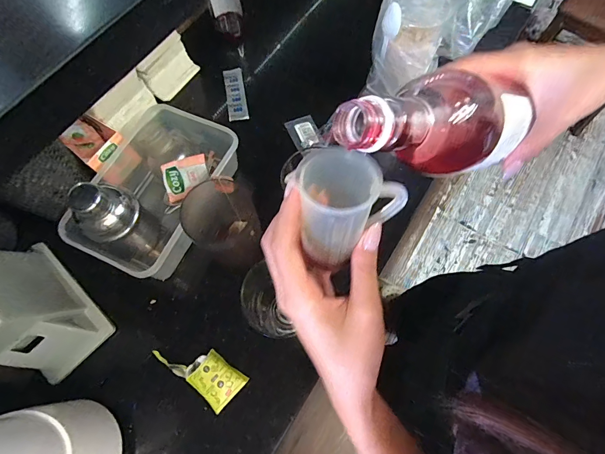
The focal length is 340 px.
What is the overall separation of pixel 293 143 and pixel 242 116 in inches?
4.28

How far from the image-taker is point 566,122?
0.274 meters

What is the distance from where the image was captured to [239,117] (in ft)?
2.064

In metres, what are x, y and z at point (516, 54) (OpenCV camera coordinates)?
(0.174, -0.140, 0.277)

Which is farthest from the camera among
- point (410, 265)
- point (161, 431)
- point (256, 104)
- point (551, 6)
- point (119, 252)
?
point (551, 6)

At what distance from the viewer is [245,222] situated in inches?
20.41

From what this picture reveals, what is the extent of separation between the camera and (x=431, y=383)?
0.436 metres

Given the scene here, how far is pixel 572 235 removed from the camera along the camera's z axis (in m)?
1.419

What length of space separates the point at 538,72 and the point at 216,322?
18.59 inches

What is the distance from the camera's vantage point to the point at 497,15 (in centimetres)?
59.1

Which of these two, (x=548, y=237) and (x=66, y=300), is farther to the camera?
(x=548, y=237)

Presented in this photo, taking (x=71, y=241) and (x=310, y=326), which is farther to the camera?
(x=71, y=241)

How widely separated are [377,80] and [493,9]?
0.778 ft

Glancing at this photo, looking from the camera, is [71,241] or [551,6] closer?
[71,241]

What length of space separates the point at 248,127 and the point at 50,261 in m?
0.381

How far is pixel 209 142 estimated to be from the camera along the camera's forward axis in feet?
1.906

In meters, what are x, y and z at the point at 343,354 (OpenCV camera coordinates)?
(0.028, 0.085, 0.229)

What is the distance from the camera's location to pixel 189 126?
55.4 cm

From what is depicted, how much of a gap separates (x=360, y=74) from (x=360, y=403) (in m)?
0.657

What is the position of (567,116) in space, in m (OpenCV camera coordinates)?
(0.212, -0.088, 0.274)

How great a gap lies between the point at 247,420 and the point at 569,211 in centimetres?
160.2

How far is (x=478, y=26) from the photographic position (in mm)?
602

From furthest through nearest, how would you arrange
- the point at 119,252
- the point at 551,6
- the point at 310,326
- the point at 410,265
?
the point at 551,6, the point at 410,265, the point at 119,252, the point at 310,326
